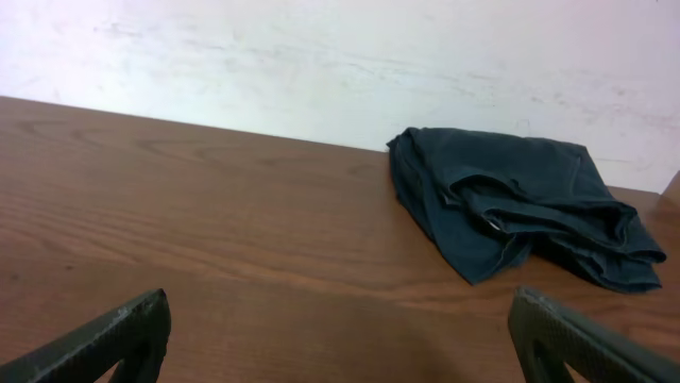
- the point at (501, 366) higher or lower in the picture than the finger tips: lower
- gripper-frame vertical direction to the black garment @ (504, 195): down
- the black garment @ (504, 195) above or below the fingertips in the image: above
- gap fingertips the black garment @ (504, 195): 0.333 metres
